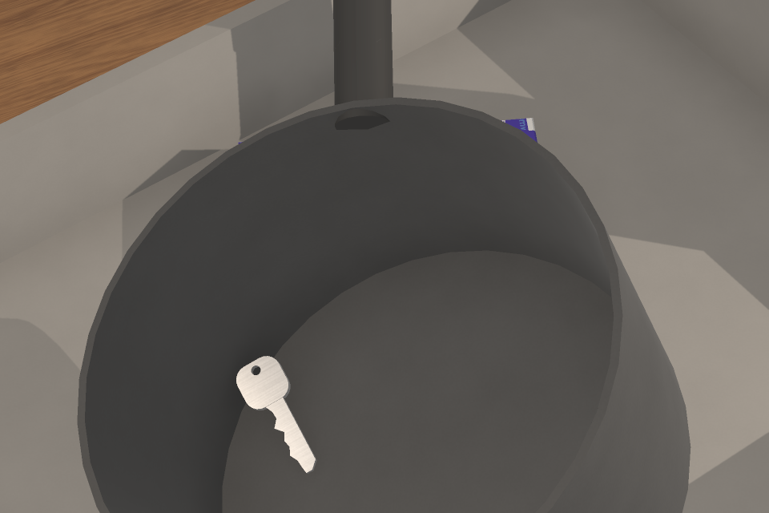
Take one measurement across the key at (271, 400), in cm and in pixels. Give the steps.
Physical size: about 5.1 cm
Opposite edges: (252, 361), (308, 472)
Size in pixels = sqrt((308 - 252)^2 + (472 - 361)^2) = 124 px
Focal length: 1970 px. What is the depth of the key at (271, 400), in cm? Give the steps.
Depth = focal length * physical size / size in pixels = 1970 * 5.1 / 124 = 81.0 cm
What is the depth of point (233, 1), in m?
2.051
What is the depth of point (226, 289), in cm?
77.5
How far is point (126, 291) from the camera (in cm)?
72.8
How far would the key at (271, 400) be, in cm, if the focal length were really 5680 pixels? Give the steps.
Depth = focal length * physical size / size in pixels = 5680 * 5.1 / 124 = 233.6 cm
